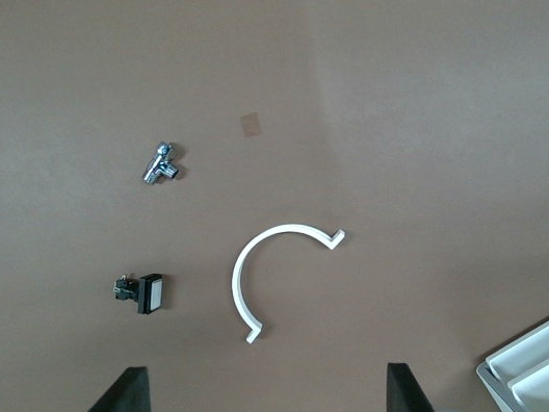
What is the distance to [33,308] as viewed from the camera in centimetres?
59.0

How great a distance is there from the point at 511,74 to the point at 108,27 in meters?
0.54

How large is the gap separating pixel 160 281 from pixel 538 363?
52.4cm

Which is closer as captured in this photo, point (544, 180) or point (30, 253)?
point (544, 180)

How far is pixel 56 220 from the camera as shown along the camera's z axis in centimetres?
58.1

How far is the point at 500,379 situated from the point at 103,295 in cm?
55.4

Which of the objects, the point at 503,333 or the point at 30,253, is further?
the point at 30,253

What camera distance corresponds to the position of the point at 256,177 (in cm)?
55.5

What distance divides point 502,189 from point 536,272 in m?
0.12

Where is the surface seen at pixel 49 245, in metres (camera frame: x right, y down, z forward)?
(-0.319, 0.056, 0.584)

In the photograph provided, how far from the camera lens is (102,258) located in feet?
1.90

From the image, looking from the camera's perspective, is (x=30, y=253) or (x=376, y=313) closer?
(x=376, y=313)

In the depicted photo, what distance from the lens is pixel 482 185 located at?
530 mm

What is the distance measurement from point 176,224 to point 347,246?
240mm

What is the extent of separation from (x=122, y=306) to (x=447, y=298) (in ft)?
1.50

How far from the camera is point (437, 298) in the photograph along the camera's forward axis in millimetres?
542

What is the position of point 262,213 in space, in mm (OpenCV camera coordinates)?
(-16, 11, 557)

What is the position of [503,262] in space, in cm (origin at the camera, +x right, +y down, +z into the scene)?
(31.5, 7.8, 53.2)

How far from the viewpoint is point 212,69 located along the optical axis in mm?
553

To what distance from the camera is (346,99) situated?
1.773 ft

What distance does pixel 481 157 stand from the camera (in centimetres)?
52.9
